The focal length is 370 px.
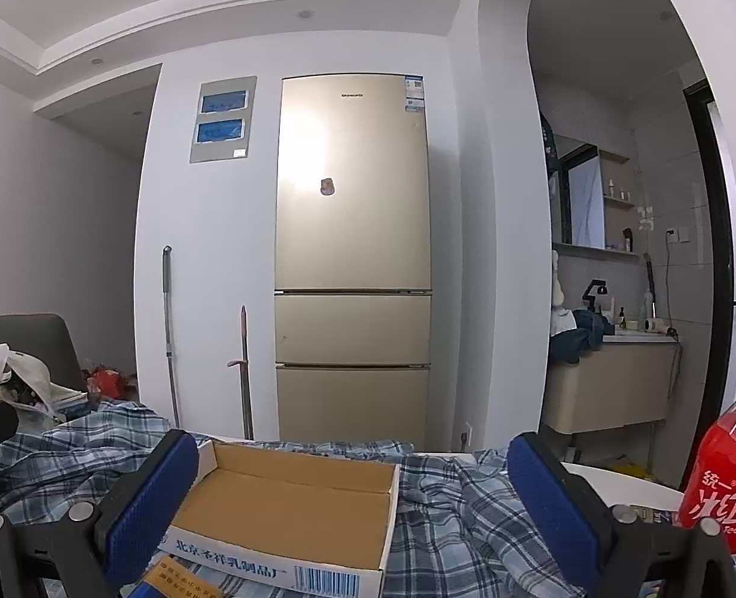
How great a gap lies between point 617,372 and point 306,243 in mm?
1354

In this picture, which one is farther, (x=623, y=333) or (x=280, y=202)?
(x=623, y=333)

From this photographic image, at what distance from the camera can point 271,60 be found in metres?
1.695

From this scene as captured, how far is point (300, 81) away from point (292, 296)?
813 mm

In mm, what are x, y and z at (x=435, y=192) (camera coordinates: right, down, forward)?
(333, -523, 1735)

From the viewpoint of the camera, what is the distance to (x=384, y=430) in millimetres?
1215

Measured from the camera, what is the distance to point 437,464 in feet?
1.338

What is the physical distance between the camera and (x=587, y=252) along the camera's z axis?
171.5 centimetres

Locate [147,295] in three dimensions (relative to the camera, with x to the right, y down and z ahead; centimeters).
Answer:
(-116.3, -3.6, 169.6)

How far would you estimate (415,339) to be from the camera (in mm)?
1215

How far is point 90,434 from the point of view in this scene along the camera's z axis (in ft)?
1.309

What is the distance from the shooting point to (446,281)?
1746mm

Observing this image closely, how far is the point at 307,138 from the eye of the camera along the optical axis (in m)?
1.196

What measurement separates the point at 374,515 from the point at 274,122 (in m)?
1.841

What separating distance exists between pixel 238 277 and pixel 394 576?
1637mm

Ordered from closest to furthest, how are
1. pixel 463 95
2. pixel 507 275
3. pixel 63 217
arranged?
1. pixel 507 275
2. pixel 463 95
3. pixel 63 217

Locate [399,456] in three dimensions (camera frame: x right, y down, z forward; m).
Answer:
(0.042, 0.205, 0.449)

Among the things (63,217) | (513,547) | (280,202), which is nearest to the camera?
(513,547)

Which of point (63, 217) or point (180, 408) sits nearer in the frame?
point (180, 408)

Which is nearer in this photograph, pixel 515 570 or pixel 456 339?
pixel 515 570

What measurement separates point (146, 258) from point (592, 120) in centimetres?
264.6

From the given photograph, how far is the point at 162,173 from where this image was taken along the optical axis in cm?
168.8

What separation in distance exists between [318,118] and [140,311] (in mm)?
1354
